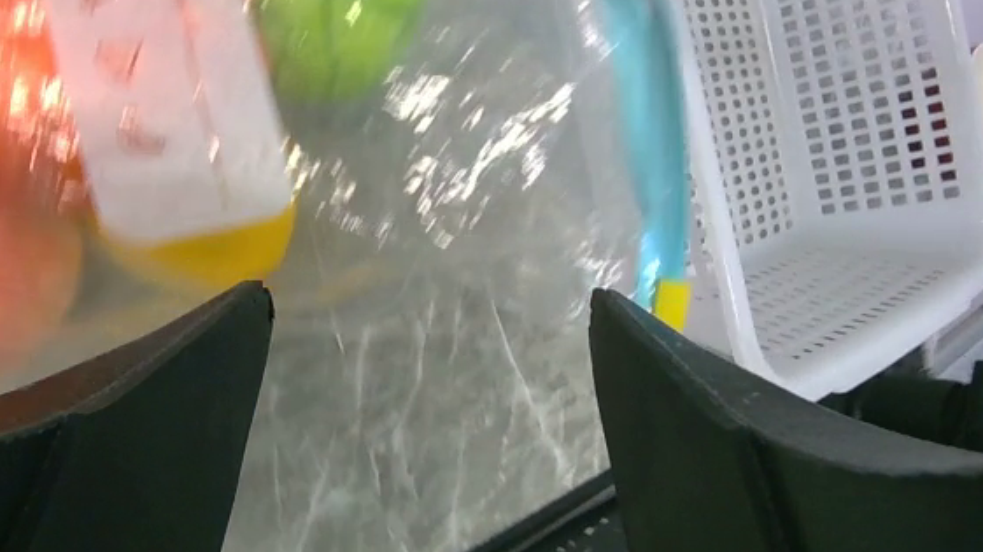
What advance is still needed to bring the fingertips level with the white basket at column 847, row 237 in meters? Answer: 0.199 meters
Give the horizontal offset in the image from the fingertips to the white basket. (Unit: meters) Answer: 0.260 meters to the right
